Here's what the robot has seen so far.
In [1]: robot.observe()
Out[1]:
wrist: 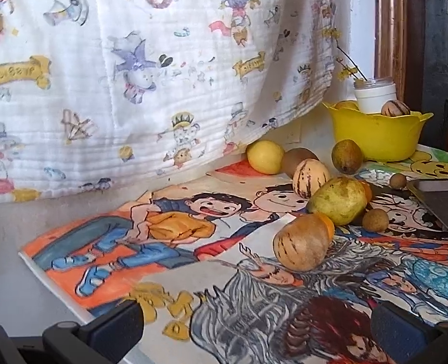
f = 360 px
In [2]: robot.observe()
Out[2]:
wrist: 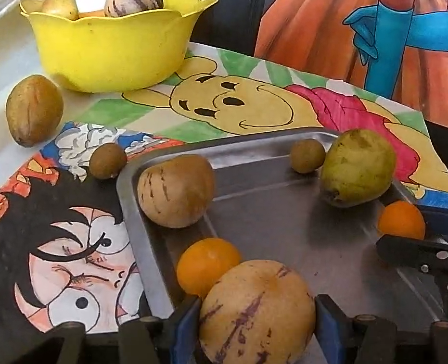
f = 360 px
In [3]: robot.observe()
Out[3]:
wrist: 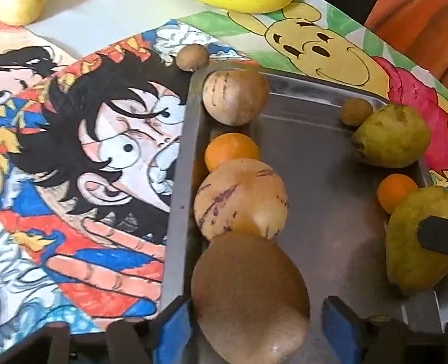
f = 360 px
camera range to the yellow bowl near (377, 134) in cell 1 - 57.8 centimeters.
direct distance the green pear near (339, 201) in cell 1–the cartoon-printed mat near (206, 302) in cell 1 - 18.6 centimeters.
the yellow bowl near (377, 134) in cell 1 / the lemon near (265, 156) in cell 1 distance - 21.3 centimeters.
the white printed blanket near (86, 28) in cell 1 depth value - 29.9 centimeters.
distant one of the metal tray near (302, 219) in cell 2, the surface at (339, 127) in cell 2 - The surface at (339, 127) in cell 2.
